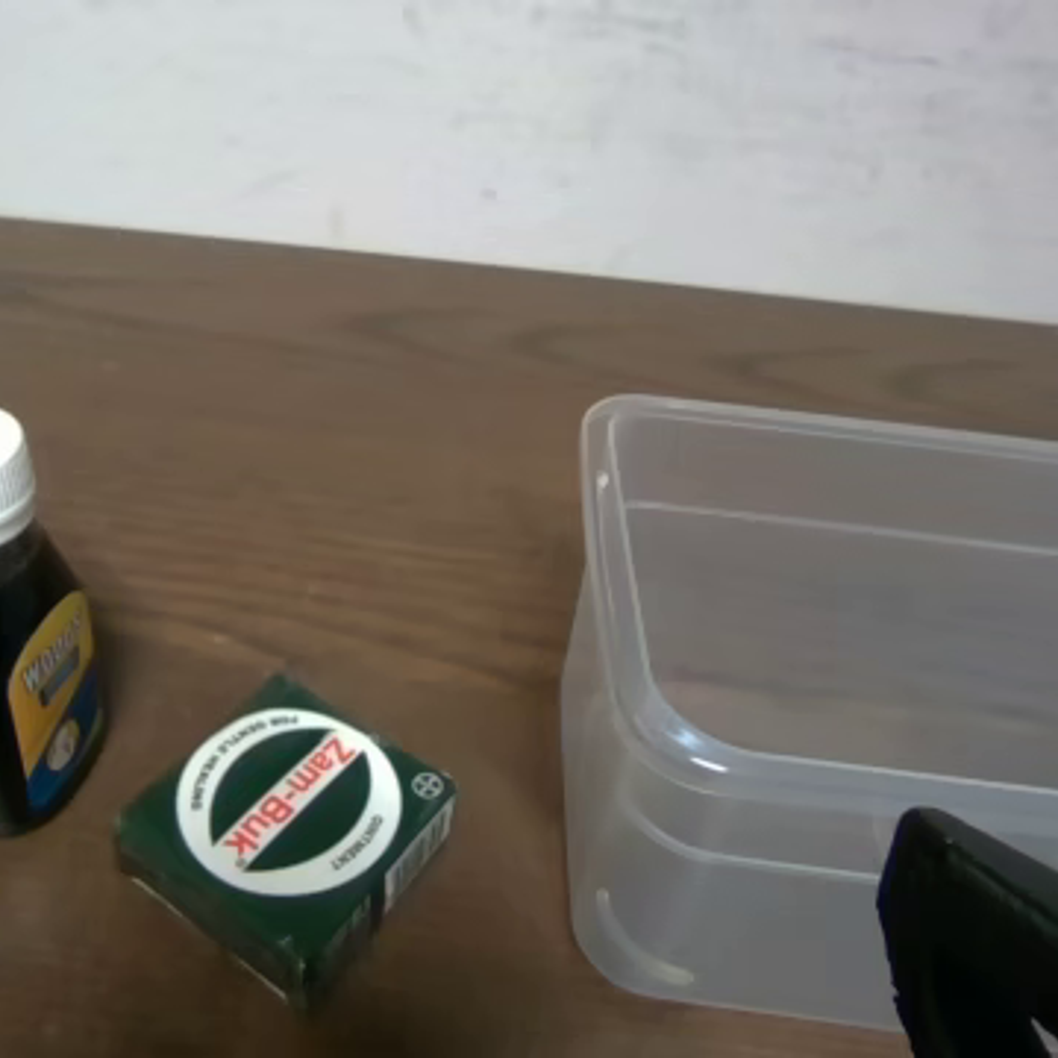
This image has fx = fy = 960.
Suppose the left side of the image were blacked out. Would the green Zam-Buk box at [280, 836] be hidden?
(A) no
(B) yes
B
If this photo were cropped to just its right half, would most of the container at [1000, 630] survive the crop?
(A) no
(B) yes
B
